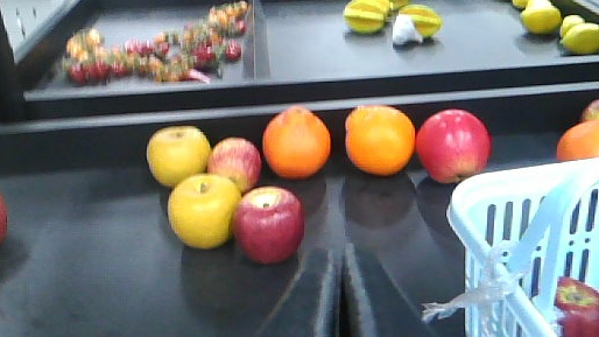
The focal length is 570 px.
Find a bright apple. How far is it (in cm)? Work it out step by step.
Location: (453, 141)
Edge pixels: (421, 161), (485, 128)
Size in the image = √((485 - 421)² + (161 - 128)²) = 72 px
True size ≈ 9.0 cm
Distance = focal length · true size / size in the image = 570 · 9.0 / 72 = 71.2 cm
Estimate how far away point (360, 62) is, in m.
1.140
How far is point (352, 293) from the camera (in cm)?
9.6
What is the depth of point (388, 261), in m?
0.615
